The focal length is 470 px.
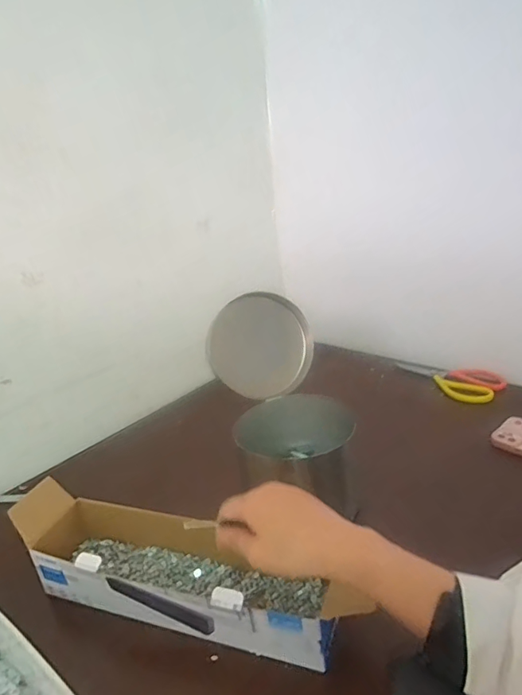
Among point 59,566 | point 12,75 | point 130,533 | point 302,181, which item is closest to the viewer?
point 59,566

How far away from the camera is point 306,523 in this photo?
39.4cm

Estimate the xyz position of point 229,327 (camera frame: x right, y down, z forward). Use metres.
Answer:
(-0.044, -0.028, 0.656)

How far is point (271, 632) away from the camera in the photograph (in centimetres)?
42.9

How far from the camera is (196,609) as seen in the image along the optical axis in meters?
0.45

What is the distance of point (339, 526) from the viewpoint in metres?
0.39

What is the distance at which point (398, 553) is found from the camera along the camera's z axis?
14.74 inches

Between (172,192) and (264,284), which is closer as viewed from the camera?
(172,192)

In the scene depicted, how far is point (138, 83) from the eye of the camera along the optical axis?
863 millimetres

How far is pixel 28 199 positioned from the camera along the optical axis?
71.2 centimetres

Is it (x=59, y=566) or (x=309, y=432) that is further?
(x=309, y=432)

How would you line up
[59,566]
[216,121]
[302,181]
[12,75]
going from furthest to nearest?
1. [302,181]
2. [216,121]
3. [12,75]
4. [59,566]

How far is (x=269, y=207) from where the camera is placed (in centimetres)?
106.4

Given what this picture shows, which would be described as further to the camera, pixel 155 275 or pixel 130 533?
pixel 155 275

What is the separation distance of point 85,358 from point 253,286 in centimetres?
41.3

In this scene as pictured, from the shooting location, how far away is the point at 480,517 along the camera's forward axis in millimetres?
715

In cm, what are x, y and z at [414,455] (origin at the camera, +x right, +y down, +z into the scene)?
(25.3, 17.7, 77.7)

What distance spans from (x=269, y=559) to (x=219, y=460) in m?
0.52

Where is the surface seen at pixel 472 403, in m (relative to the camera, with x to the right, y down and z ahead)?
(0.367, 0.098, 0.823)

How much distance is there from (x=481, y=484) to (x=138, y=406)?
626 millimetres

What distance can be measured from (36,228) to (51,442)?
0.36 m

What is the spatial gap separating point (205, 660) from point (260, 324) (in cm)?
40.4

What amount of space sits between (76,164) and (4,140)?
0.12m
